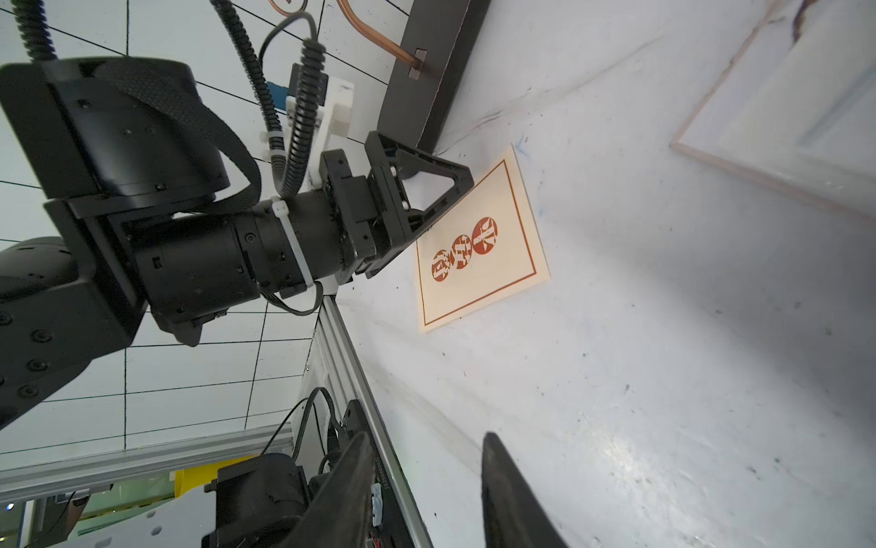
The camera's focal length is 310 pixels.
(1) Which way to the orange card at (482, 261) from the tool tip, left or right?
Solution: Right
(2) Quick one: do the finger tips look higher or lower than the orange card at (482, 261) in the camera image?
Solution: Lower
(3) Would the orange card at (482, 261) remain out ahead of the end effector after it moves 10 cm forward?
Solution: Yep
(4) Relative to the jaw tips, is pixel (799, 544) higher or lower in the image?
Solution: Lower
